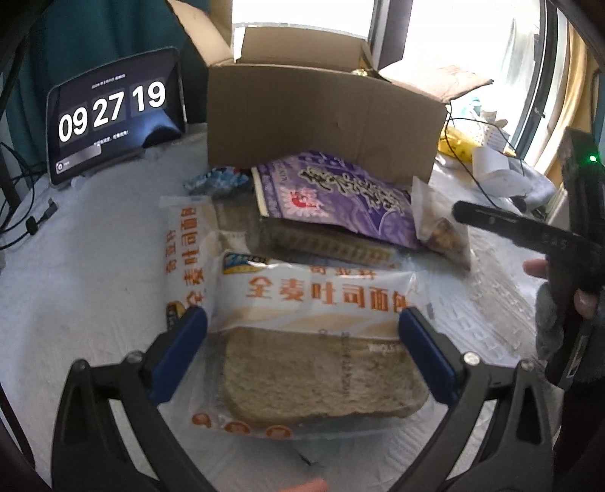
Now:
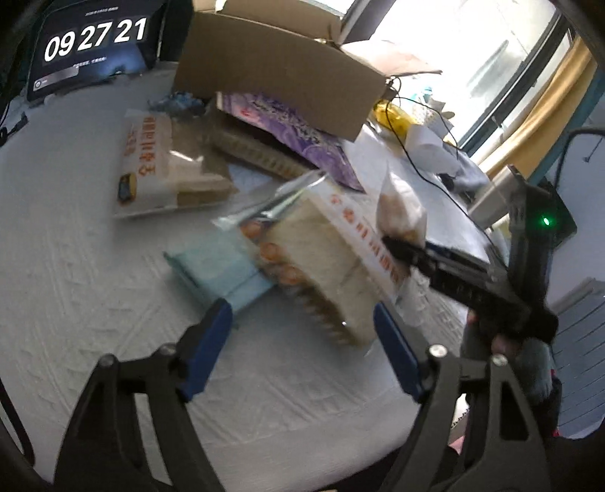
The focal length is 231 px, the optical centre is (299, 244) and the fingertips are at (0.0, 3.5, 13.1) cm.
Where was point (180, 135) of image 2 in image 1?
[230, 230]
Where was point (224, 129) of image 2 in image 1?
[283, 227]
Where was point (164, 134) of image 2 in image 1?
[209, 233]
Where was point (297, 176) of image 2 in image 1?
[386, 265]
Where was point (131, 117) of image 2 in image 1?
[166, 208]
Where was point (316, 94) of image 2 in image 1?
[375, 140]
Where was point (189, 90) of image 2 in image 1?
[229, 164]
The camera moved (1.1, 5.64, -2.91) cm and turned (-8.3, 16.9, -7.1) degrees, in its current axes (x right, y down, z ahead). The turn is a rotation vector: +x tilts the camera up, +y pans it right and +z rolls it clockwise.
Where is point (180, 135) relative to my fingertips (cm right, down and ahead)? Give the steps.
Match in image 1: (230, 230)
Lens distortion: too large to triangulate
Estimated depth ~ 16.7 cm
Right of the camera ~ -10.4 cm
Down from the camera ~ -9.6 cm
Offset = (right, down, depth) - fingertips = (-10.4, -9.6, 16.7) - (0.0, 3.5, 13.1) = (-10.4, -13.1, 3.6) cm
Would closing now pinch that exact spot? no
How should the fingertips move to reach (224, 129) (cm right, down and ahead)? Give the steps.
Match in image 1: (283, 227)
Lens distortion: too large to triangulate
Estimated depth ~ 16.8 cm
Right of the camera ~ -6.2 cm
Down from the camera ~ -9.6 cm
Offset = (right, down, depth) - fingertips = (-6.2, -9.6, 16.8) - (0.0, 3.5, 13.1) = (-6.2, -13.1, 3.7) cm
Would closing now pinch that exact spot? no
